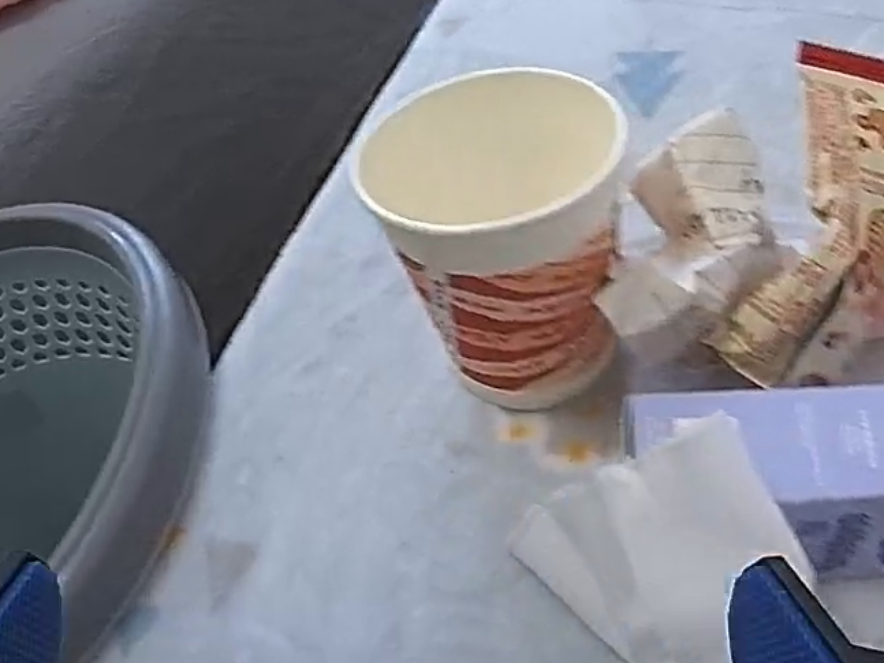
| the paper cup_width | 6.0 cm |
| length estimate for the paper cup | 9.5 cm |
